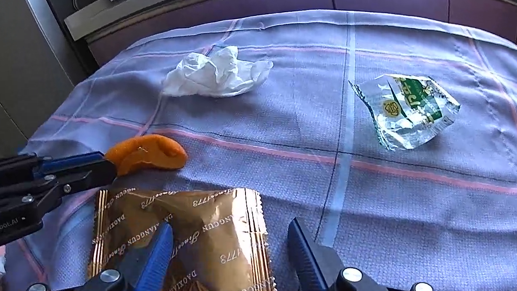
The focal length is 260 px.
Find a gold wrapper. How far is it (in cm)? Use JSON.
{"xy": [201, 233], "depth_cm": 11.9}
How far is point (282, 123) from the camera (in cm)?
17.5
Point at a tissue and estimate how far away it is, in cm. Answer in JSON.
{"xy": [218, 73], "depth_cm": 20.6}
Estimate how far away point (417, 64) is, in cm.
18.0
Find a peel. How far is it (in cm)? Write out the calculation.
Position in the image: (151, 158)
Edge pixels: (144, 135), (148, 167)
Apparent size = √((148 − 144)² + (167 − 135)²) = 32 px
Actual size ≈ 2.3 cm
Depth = focal length × actual size / apparent size = 260 × 2.3 / 32 = 18.7 cm
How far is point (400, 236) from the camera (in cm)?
10.1
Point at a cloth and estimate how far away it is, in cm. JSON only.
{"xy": [415, 229], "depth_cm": 9.9}
